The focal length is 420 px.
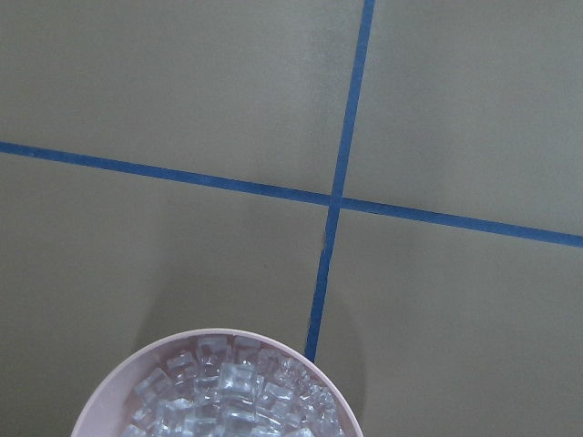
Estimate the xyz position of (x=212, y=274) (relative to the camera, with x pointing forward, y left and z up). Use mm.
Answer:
(380, 72, -52)

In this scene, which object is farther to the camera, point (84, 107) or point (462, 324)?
point (84, 107)

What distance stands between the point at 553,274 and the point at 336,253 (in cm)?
19.1

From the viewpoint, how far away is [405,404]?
362 millimetres

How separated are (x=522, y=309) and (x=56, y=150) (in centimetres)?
44.9

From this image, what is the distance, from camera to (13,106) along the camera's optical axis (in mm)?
405

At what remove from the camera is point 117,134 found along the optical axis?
398 mm

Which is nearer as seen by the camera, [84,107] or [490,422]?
[490,422]

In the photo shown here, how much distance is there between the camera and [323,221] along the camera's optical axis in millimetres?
382

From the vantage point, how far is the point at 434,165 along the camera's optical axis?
383 mm

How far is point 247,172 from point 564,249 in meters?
0.29

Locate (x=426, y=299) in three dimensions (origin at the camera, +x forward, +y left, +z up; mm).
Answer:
(371, -118, -72)

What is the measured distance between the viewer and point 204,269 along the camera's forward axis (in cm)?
38.1

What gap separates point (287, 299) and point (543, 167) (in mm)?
259

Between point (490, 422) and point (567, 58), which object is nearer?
point (490, 422)

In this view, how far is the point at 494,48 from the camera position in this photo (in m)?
0.39

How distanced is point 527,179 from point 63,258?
1.406 ft

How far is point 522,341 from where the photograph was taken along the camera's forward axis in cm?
36.4

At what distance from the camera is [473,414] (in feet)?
1.18

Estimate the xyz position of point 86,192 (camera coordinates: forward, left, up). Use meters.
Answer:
(0.393, 0.193, 0.023)

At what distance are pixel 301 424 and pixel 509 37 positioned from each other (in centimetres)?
38.6
